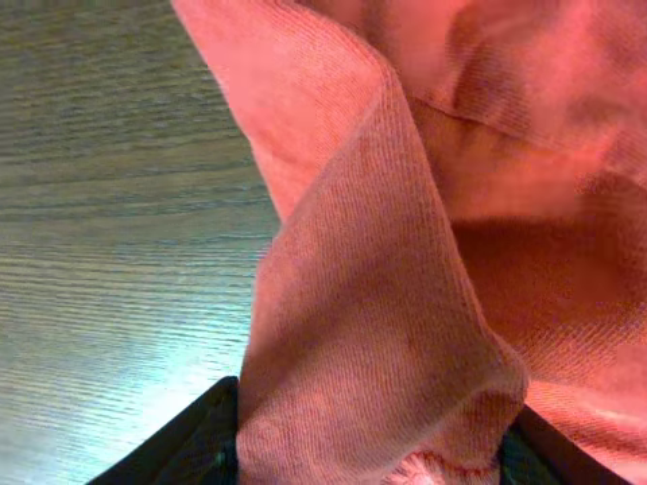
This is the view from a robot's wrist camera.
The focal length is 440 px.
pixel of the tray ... not in frame
